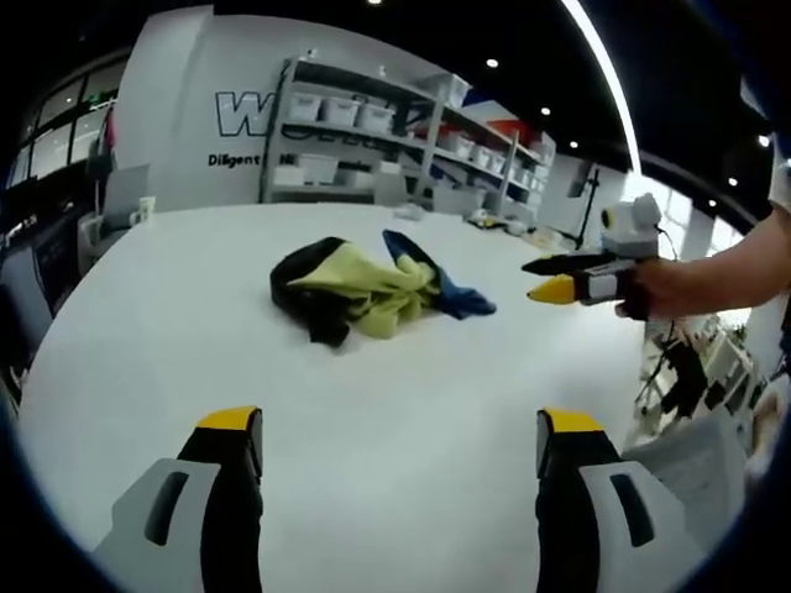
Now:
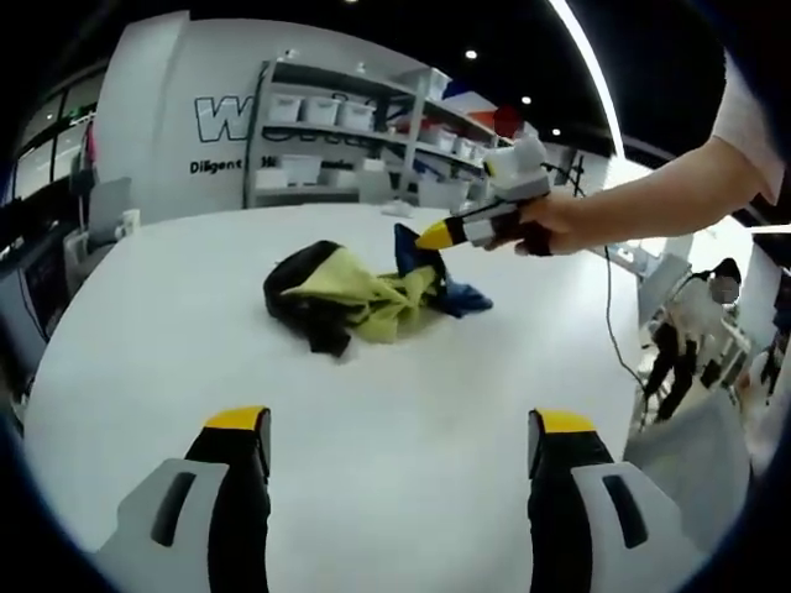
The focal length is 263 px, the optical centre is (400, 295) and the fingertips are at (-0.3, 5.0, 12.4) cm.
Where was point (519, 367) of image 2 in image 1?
[517, 369]
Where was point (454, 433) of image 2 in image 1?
[453, 430]
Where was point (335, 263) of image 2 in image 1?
[339, 257]
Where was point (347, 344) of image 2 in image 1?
[346, 335]
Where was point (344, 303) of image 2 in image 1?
[346, 295]
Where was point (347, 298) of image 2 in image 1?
[350, 291]
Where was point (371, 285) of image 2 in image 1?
[372, 280]
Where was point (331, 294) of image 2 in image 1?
[334, 286]
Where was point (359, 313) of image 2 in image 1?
[360, 306]
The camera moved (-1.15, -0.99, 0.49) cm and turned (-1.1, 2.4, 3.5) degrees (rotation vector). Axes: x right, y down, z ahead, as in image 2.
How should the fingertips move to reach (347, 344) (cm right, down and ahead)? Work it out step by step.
In image 1: (346, 335)
Lens distortion: small
Corrected for the turn = (346, 335) rotated by (1.1, -2.4, -3.5) degrees = (337, 334)
Parallax in x = 337 - 347 = -10 px
Pixels from centre = 337 - 400 = -63 px
Depth = (focal length × move right - pixels from centre × move ahead) / parallax = (263 × (-1.15) - (-63) × 0.49) / (-10) = (-302.45 - (-30.87)) / (-10) = -271.58 / (-10) = 27.2 cm
Right of the camera = (x - centre x) × depth / focal length = (347 - 400) × 27.2 / 263 = -5.5 cm
Down from the camera = (y - centre y) × depth / focal length = (344 - 295) × 27.2 / 263 = 5.1 cm
From the fingertips = (right, down, depth) - fingertips = (-5.5, 5.1, 27.2) - (-0.3, 5.0, 12.4) = (-5.2, 0.1, 14.8) cm
Would closing now pinch that exact spot? no
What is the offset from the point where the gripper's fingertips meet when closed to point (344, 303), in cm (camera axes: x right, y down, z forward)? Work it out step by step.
In image 1: (346, 295)
Lens distortion: too large to triangulate
Depth ≈ 30.0 cm
Right of the camera ≈ -6.5 cm
Down from the camera ≈ 0.8 cm
From the fingertips = (right, down, depth) - fingertips = (-6.5, 0.8, 30.0) - (-0.3, 5.0, 12.4) = (-6.2, -4.2, 17.6) cm
Would closing now pinch that exact spot? no
